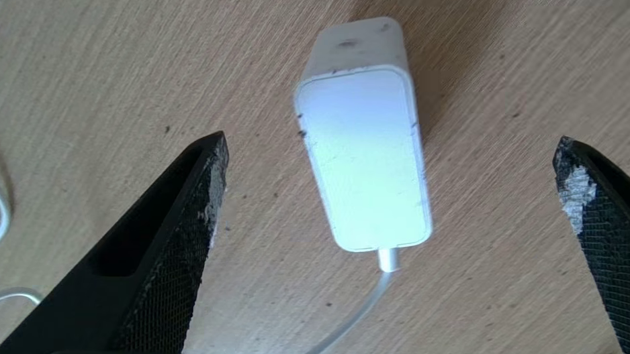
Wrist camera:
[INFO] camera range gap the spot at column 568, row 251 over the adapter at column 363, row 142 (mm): 63
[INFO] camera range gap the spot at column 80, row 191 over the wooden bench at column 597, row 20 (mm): 62
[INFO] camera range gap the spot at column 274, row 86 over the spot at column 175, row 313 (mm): 82
